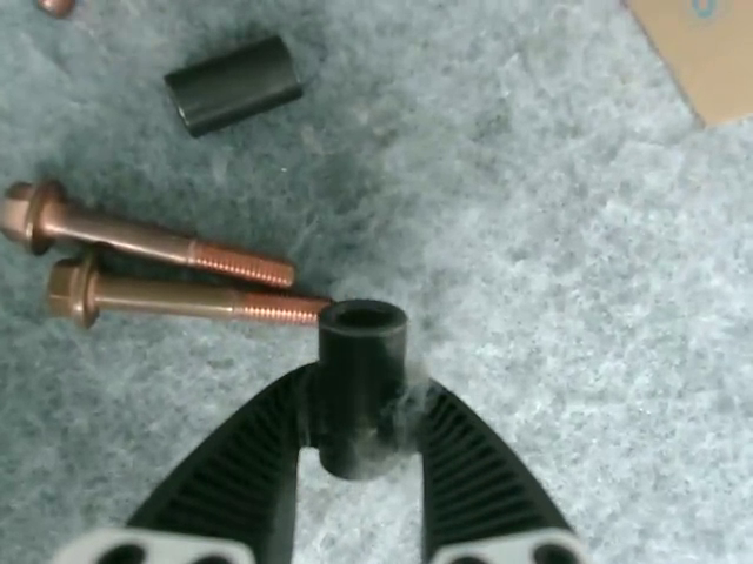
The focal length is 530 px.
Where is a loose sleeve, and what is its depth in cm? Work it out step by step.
Pixel: (233, 86)
Edges: (177, 107), (292, 63)
Span in pixels = √((292 - 177)² + (107 - 63)²) = 123 px
True span ≈ 3.3 cm
Depth = focal length · true span / span in pixels = 530 · 3.3 / 123 = 14.2 cm
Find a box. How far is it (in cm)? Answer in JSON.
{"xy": [706, 48], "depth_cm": 16.6}
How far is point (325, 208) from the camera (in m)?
0.159
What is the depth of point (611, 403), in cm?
17.5
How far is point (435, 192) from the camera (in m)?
0.165
